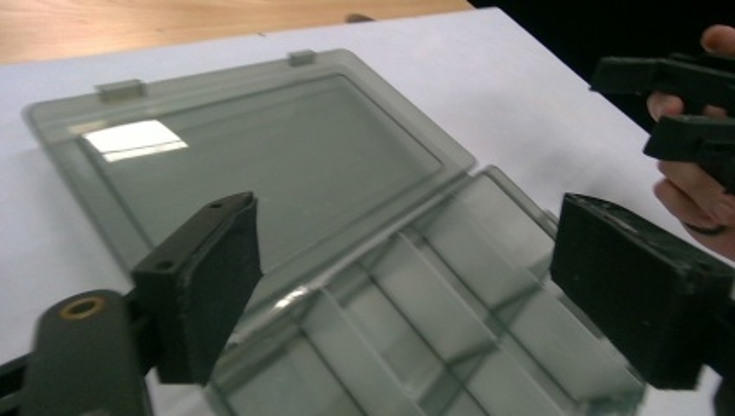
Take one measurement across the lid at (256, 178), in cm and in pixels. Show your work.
Physical size ≈ 24.8 cm
Opposite edges: (87, 207), (456, 145)
Size in the image = √((456 − 87)² + (207 − 145)²) = 374 px
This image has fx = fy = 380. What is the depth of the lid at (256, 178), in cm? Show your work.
Distance = focal length × physical size / size in the image = 380 × 24.8 / 374 = 25.2 cm
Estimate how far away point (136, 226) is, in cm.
17.4
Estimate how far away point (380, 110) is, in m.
0.297
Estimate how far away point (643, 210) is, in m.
0.365
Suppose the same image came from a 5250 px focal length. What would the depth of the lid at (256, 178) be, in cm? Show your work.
Distance = focal length × physical size / size in the image = 5250 × 24.8 / 374 = 348.1 cm
